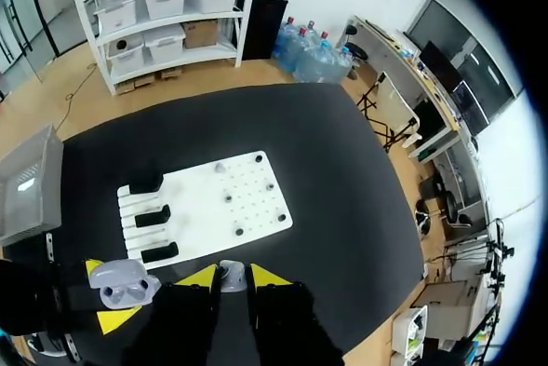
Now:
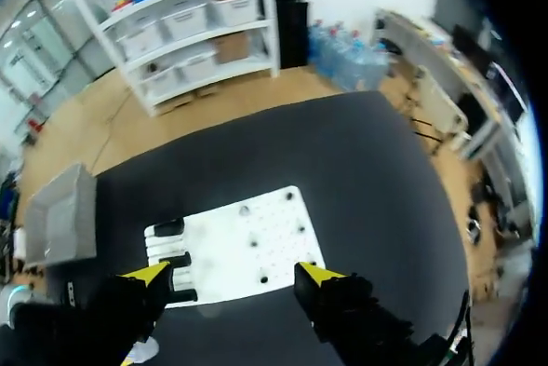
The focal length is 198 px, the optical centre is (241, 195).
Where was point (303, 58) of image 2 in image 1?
[268, 51]
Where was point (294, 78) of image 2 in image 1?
[255, 70]
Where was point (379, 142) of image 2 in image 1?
[337, 125]
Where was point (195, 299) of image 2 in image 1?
[175, 254]
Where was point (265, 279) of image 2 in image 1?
[240, 231]
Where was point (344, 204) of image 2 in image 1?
[306, 170]
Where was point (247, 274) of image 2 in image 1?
[223, 227]
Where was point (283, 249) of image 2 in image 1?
[254, 204]
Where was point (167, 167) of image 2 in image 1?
[142, 130]
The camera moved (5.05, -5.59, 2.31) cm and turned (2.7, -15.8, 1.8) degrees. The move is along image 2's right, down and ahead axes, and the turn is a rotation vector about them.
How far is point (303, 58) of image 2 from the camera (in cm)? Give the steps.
Same point in image 1: (268, 51)
Lens distortion: too large to triangulate
Estimated depth: about 143.4 cm
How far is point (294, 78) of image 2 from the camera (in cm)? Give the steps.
Same point in image 1: (255, 70)
Lens distortion: too large to triangulate
Estimated depth: about 148.0 cm
